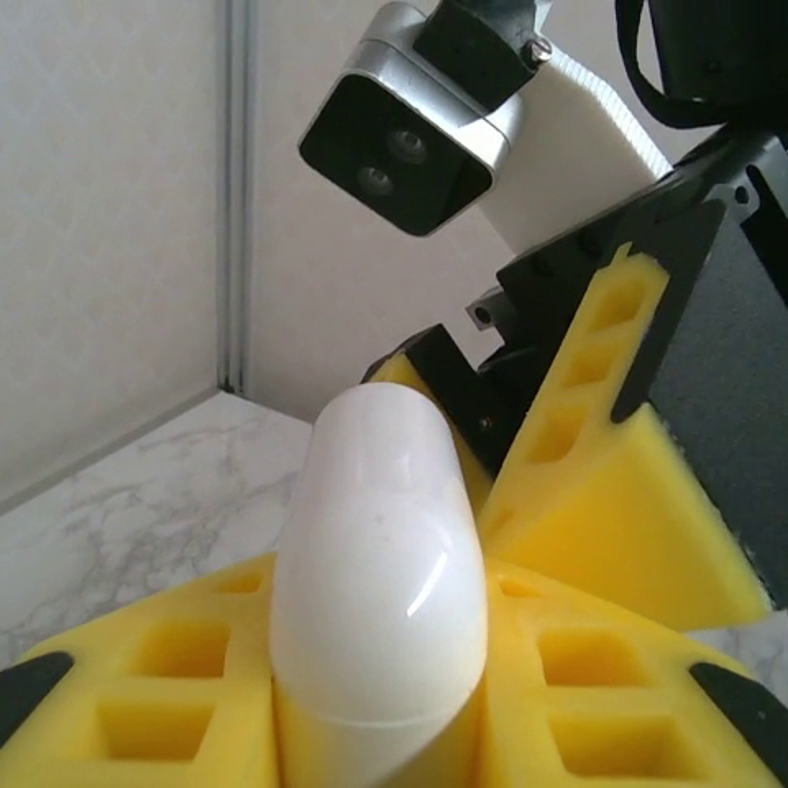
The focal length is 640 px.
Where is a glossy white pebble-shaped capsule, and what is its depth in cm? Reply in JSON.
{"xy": [383, 575], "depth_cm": 5.6}
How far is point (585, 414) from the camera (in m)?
0.092
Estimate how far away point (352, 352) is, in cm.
85.0
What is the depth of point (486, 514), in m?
0.098
